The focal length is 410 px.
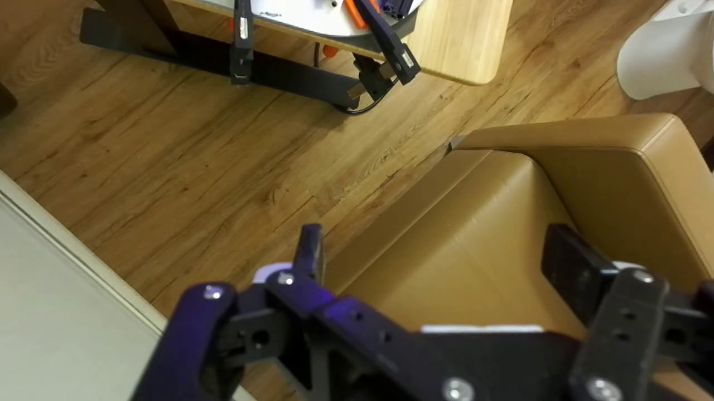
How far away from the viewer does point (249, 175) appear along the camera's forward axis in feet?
3.95

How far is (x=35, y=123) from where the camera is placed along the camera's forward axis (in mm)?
1057

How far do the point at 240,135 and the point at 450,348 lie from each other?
1176 millimetres

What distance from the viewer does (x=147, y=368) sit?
8.3cm

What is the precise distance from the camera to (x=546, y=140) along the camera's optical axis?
2.834ft

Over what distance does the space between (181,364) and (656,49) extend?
5.393 feet

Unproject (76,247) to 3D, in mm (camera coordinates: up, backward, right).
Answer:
(-120, -1057, -731)

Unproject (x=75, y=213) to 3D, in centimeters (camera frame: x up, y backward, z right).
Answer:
(-3.3, -109.7, -76.1)

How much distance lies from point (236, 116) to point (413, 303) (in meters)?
0.74

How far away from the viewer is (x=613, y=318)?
0.09 meters

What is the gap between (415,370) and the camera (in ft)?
0.24

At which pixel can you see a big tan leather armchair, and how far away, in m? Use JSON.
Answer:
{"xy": [473, 251], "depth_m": 0.845}

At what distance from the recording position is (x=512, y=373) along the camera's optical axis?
84 mm

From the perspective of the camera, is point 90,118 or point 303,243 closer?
point 303,243

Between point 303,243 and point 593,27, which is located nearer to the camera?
point 303,243

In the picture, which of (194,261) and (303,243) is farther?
(194,261)

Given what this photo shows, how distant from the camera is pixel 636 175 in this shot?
2.161 ft

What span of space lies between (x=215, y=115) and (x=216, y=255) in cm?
40.3
